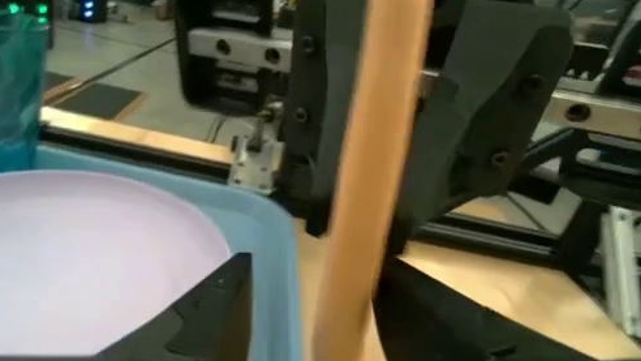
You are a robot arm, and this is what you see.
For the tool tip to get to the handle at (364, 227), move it 8 millimetres to the right, 24 millimetres up and 23 millimetres back.
